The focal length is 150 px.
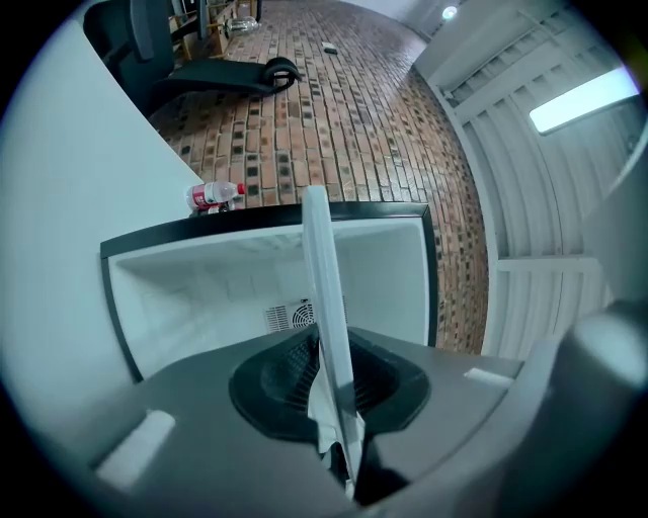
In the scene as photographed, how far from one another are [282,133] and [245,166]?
21.1cm

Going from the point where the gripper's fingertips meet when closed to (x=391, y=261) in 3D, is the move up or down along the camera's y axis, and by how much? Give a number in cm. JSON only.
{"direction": "up", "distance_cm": 4.3}

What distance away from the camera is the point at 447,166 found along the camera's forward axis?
0.736 metres

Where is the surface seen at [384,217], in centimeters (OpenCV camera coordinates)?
(6.8, -4.3, 16.4)

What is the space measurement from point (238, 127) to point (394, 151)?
71.9 cm

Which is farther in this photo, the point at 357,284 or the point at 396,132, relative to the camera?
the point at 396,132

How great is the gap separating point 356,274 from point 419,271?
150mm

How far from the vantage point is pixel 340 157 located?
564 millimetres

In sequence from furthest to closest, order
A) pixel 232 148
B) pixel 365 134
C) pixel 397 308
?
pixel 365 134, pixel 232 148, pixel 397 308

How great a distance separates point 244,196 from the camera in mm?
477

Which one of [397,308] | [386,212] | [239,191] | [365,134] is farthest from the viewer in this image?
[365,134]

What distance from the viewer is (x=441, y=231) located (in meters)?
0.689

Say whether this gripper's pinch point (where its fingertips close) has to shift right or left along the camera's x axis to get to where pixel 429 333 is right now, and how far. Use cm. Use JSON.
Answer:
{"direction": "right", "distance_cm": 15.1}

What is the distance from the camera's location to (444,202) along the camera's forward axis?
0.707 meters

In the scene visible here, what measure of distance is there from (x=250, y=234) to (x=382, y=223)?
0.458 feet

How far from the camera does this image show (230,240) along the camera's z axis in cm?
12.6

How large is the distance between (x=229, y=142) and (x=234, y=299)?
59.5 centimetres

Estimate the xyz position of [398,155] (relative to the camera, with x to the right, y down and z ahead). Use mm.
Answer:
(367, -498, 638)

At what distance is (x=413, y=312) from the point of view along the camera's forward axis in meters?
0.204

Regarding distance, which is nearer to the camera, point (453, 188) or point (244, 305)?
point (244, 305)

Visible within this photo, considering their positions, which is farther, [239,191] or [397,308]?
[239,191]

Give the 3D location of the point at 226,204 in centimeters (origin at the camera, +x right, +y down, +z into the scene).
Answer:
(-28.7, -14.6, 38.8)

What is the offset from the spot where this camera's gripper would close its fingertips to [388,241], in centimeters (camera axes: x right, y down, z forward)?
(9.1, -7.5, 11.7)

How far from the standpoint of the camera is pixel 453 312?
0.707 m

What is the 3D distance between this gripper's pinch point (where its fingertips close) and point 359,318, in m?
0.260

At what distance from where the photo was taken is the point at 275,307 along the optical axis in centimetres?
32.5

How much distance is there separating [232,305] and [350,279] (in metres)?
0.275
